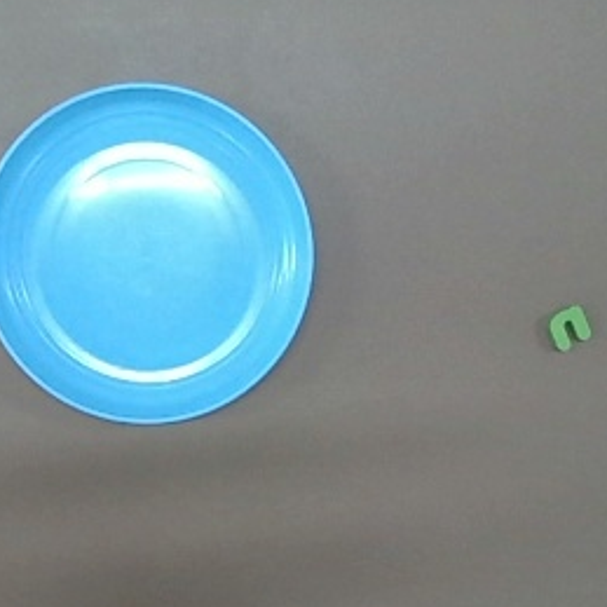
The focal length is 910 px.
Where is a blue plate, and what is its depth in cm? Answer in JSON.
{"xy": [146, 247], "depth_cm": 54.7}
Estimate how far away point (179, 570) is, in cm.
59.6
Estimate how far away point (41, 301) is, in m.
0.546
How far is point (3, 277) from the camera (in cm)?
53.6
